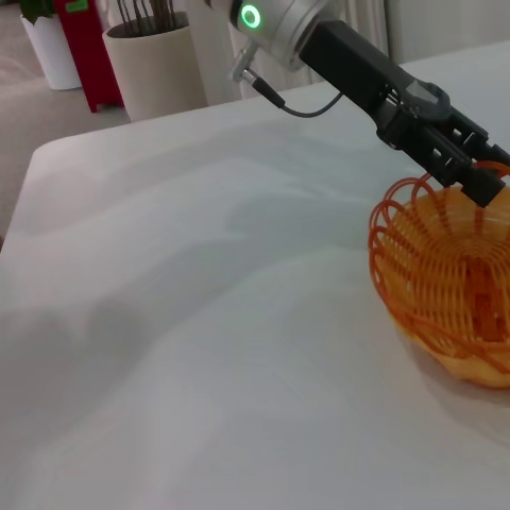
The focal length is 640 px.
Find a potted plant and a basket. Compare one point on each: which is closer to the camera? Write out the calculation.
Potted plant: pixel (151, 52), depth ≈ 195.9 cm
Basket: pixel (503, 289), depth ≈ 35.4 cm
Compare the depths: 35.4 < 195.9
Closer to the camera: basket
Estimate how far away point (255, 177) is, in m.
0.54
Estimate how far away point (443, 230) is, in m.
0.39
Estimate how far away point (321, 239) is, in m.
0.44
